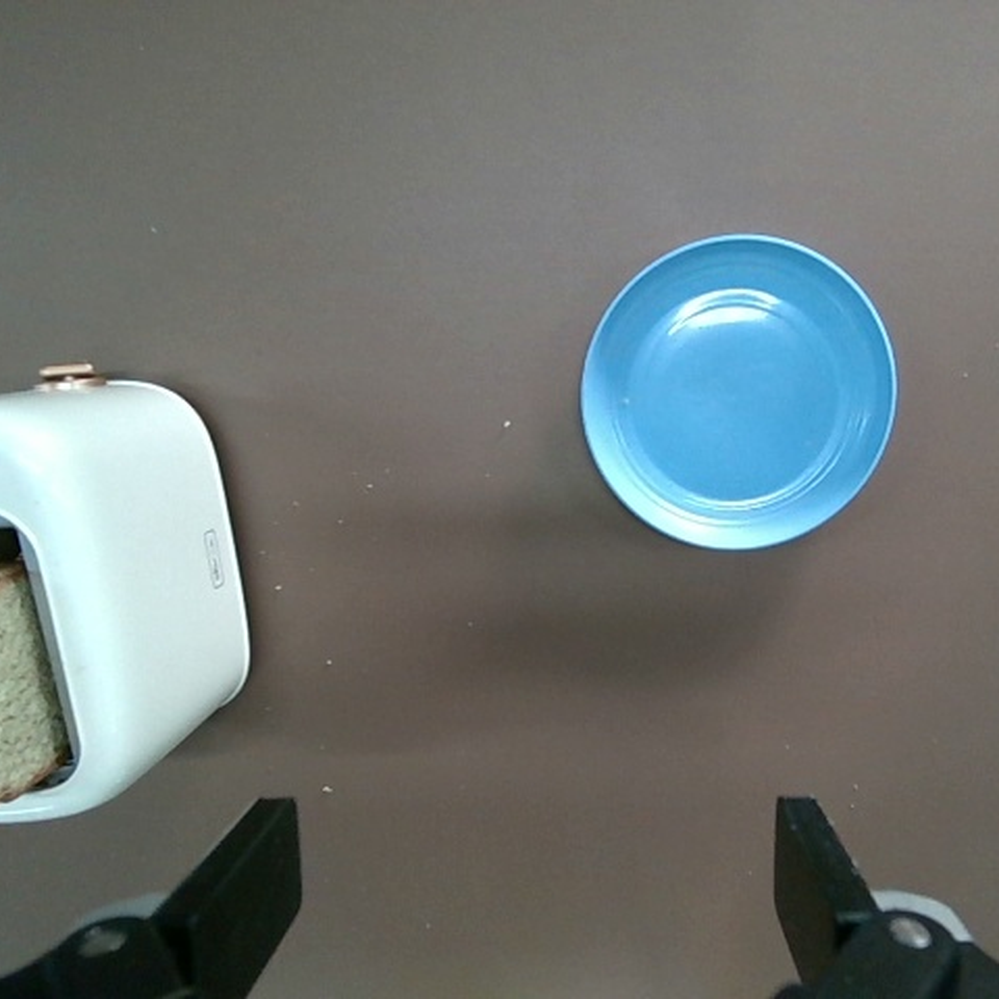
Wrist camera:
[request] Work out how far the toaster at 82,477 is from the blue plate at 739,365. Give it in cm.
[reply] My estimate is 38.0 centimeters.
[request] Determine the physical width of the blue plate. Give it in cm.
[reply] 19.7 centimeters or so.
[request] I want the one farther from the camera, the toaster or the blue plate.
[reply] the blue plate
